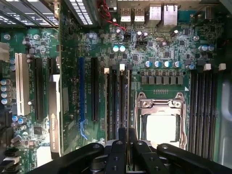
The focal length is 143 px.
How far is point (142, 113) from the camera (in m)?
0.205
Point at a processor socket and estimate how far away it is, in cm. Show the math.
Position in the image: (161, 119)
Opposite edges: (134, 120), (185, 120)
Size in pixels = 185 - 134 = 51 px
Actual size ~ 7.3 cm
Distance = focal length * actual size / size in pixels = 143 * 7.3 / 51 = 20.5 cm
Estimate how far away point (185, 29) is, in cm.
20.2
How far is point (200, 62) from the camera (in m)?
0.202
